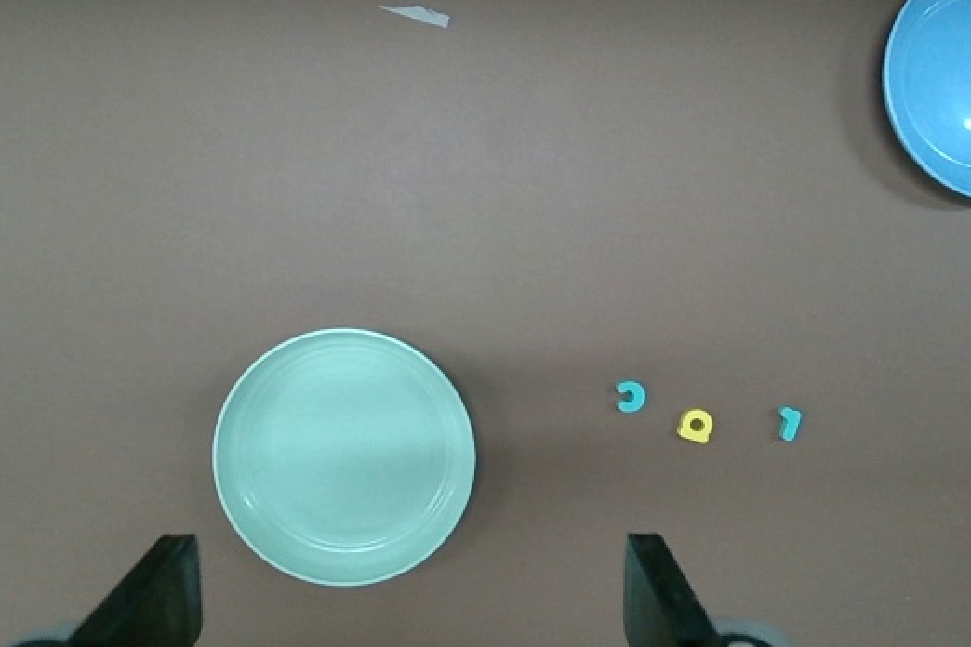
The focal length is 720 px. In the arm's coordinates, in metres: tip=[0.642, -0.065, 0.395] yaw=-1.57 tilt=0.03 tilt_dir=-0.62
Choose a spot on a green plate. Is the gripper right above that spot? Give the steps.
Green plate: at (345, 441)
Where the gripper would land: (438, 324)
Error right in the image ≈ -0.075 m
Error up in the image ≈ -0.091 m
Image right, in the arm's axes = (cos(yaw), sin(yaw)) = (cos(-1.57), sin(-1.57)) = (0.001, -1.000)
Image up, in the arm's axes = (-sin(yaw), cos(yaw)) = (1.000, 0.001)
Move = error right × image right + error up × image up = -0.075 × (0.001, -1.000) + (-0.091) × (1.000, 0.001) = (-0.091, 0.075) m
New position = tip + move = (0.642, -0.065) + (-0.091, 0.075) = (0.551, 0.010) m
Length of the move = √((-0.091)² + 0.075²) = 0.118 m
Lined up (within 0.02 m)? 0.118 ≥ 0.02, so no
